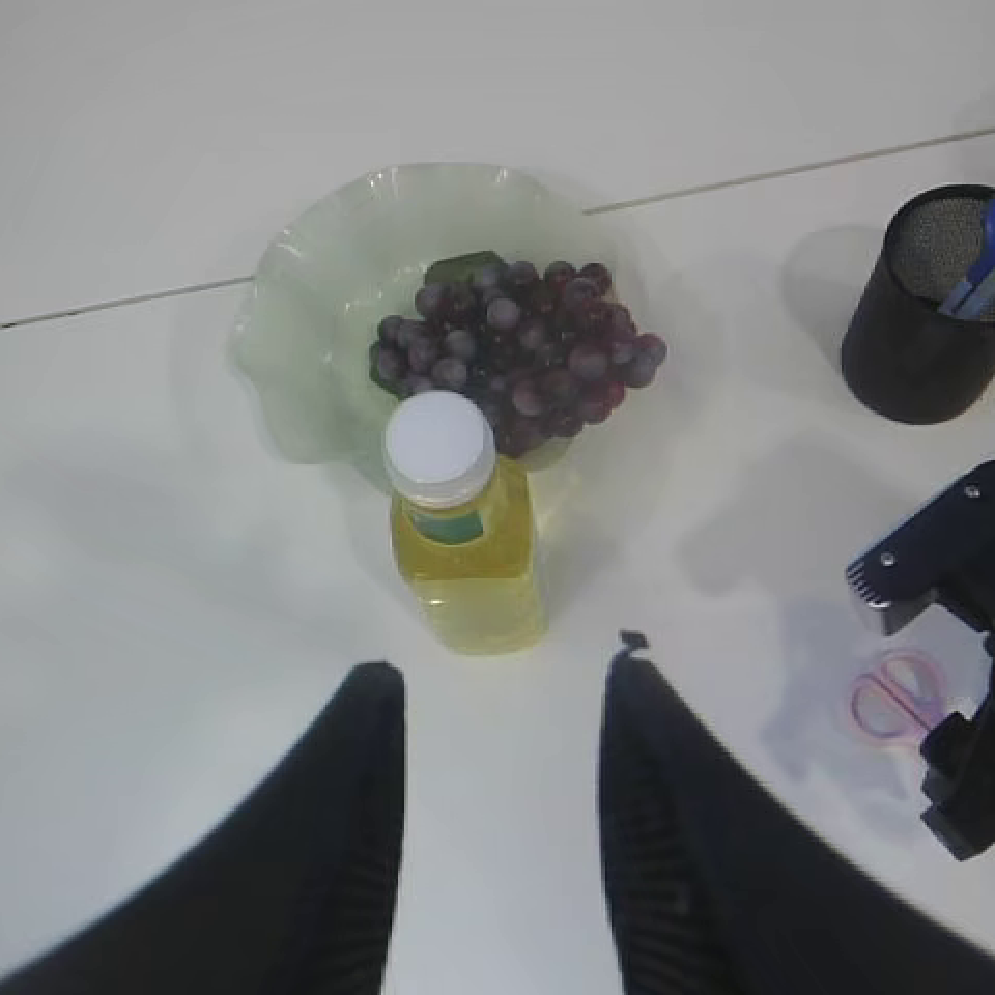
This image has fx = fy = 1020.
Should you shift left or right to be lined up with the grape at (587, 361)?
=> right
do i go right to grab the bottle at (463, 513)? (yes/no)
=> No
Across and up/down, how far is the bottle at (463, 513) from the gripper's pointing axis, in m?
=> 0.012 left, 0.081 down
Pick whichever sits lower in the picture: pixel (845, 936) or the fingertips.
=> Pixel (845, 936)
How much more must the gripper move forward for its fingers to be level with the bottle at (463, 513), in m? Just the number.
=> 0.258
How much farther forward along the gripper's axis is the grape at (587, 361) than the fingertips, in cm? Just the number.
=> 37.9
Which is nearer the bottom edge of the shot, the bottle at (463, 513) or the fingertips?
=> The fingertips
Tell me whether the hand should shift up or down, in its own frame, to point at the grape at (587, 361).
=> down
